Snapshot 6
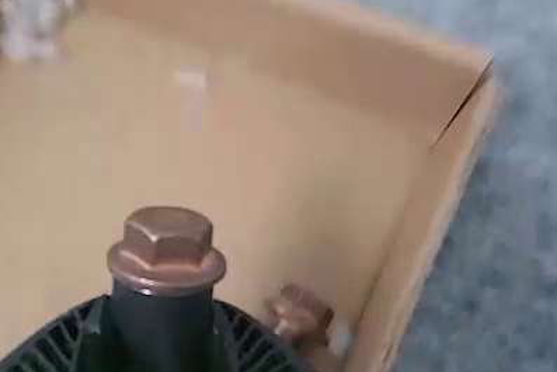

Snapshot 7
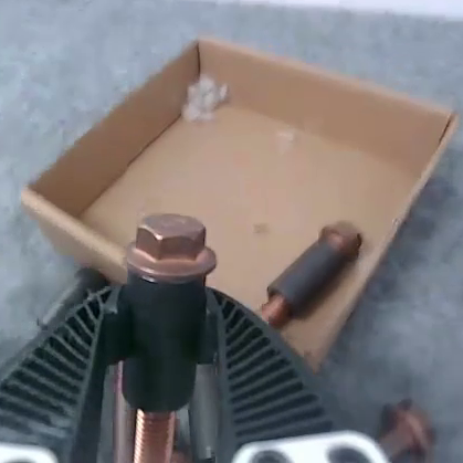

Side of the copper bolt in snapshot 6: left.
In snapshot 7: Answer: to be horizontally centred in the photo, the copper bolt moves left.
